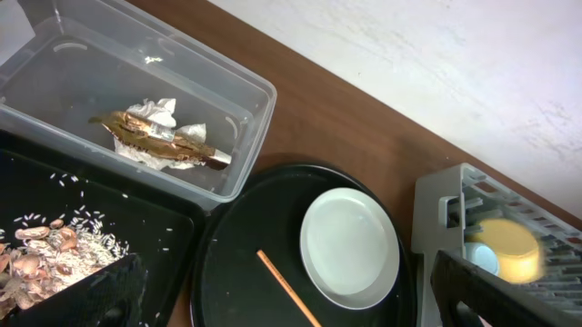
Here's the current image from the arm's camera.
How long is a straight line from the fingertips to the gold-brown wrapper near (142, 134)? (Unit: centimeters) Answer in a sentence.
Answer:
The gold-brown wrapper near (142, 134) is located 33.5 centimeters from the end effector's fingertips.
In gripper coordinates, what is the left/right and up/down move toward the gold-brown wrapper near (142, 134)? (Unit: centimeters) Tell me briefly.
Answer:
Move 18.6 centimeters to the left and 5.5 centimeters down.
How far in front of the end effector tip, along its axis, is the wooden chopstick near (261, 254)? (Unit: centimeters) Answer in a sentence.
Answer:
The forward offset of the wooden chopstick near (261, 254) from the gripper's fingertips along the gripper's axis is 25.5 centimeters.
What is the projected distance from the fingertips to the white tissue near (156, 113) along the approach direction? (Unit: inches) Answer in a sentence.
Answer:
To be level with the white tissue near (156, 113), the gripper must still advance 11.8 inches.
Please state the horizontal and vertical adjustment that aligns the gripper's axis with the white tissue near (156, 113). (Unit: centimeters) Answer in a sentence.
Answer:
The gripper should go 17.5 centimeters to the left and 3.6 centimeters down.
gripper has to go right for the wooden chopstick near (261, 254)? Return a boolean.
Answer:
false
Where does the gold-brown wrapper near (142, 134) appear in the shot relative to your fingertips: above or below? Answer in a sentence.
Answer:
The gold-brown wrapper near (142, 134) appears above the fingertips in the shot.
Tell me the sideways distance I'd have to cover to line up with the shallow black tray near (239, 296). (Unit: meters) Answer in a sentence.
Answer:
The lateral move that lines the hand up with the shallow black tray near (239, 296) is 0.071 meters to the left.
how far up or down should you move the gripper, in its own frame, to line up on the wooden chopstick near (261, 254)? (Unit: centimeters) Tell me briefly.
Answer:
You'd move 23.3 centimeters down.
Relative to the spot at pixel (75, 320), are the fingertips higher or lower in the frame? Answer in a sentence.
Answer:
The fingertips are higher in the frame.
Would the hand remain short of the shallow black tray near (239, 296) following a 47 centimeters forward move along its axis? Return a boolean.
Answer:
false
